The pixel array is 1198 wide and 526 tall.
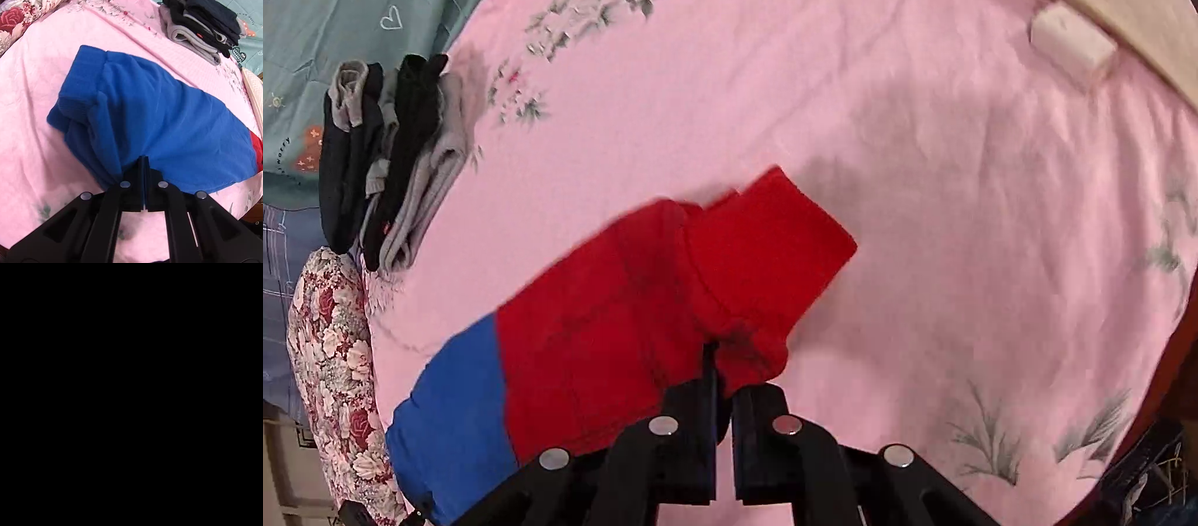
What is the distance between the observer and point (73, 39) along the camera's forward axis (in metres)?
0.159

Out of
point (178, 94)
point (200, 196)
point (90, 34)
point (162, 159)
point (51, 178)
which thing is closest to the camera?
point (200, 196)

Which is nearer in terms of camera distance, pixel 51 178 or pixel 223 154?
pixel 51 178

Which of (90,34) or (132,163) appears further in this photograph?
(90,34)

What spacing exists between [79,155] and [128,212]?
7.2 centimetres

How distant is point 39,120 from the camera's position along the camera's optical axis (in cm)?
10.8

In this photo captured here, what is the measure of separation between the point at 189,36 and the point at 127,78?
0.290 meters

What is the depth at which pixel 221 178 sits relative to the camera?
0.472 ft

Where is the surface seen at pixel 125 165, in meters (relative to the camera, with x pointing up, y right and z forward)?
(-0.028, -0.005, 0.097)

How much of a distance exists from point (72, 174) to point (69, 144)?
28 millimetres

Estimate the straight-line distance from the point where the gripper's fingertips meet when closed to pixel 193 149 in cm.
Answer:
7.1

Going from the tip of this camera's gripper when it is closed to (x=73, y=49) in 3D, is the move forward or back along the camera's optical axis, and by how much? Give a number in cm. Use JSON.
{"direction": "forward", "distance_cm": 2.4}

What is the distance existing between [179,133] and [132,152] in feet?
0.209

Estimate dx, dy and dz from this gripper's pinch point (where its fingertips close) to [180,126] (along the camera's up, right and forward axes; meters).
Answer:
(0.038, 0.047, 0.001)

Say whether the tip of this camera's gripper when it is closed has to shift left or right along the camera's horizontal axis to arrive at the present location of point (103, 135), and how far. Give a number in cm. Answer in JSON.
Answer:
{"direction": "left", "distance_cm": 2.9}

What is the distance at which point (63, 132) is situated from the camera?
0.111 metres

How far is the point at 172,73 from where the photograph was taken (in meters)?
0.218

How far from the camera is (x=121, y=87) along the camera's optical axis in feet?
0.343

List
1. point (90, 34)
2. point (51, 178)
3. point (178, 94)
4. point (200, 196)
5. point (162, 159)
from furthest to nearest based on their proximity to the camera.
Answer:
point (90, 34), point (178, 94), point (162, 159), point (51, 178), point (200, 196)

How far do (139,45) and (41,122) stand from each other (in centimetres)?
22.8

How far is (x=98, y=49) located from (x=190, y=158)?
168 mm

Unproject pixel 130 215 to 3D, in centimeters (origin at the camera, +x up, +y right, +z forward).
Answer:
(-8.1, -0.2, 10.0)

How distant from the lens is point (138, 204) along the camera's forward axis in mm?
63

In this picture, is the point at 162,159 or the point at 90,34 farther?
the point at 90,34

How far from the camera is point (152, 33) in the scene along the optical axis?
0.796 feet

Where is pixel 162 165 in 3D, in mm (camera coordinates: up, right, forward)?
(-35, 32, 122)

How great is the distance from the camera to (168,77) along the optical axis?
15.0 cm
